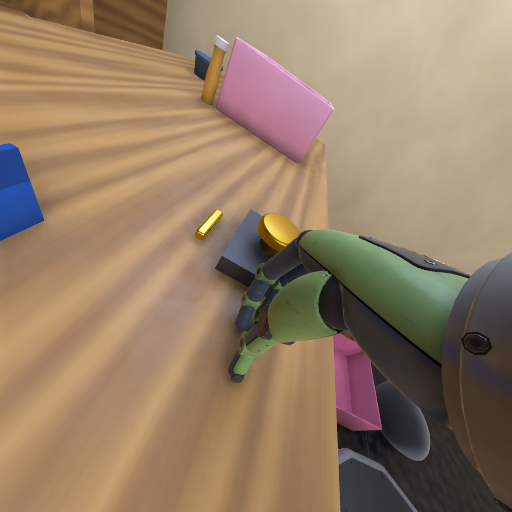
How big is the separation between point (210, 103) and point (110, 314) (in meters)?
0.65

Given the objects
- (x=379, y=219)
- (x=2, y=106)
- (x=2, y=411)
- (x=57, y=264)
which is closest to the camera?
(x=2, y=411)

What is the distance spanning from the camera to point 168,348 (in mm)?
153

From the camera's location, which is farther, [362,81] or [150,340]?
[362,81]

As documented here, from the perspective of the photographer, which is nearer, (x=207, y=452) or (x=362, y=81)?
(x=207, y=452)

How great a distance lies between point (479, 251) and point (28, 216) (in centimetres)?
211.9

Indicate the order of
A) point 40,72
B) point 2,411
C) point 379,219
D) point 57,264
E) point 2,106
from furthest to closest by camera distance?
point 379,219 > point 40,72 > point 2,106 > point 57,264 > point 2,411

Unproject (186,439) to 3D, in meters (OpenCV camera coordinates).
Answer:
(-0.045, 0.118, 0.127)

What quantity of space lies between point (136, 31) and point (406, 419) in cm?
223.0

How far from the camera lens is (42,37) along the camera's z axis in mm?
366

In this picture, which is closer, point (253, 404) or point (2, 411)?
point (2, 411)

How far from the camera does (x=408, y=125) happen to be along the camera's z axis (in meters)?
1.06

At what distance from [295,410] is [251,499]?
6.1 cm

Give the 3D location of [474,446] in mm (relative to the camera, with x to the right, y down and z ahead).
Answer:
(39, 34, 35)

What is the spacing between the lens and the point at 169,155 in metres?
0.32

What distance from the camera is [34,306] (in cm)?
13.2

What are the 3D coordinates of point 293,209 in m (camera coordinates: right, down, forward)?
(0.078, -0.096, 0.406)

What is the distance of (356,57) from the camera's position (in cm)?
95.3

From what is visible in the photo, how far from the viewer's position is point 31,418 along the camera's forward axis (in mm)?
105

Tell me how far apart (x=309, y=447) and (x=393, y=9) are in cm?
149.1

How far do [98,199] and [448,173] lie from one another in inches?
64.72

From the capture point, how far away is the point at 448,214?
127.4cm

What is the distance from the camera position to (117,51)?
0.50 meters
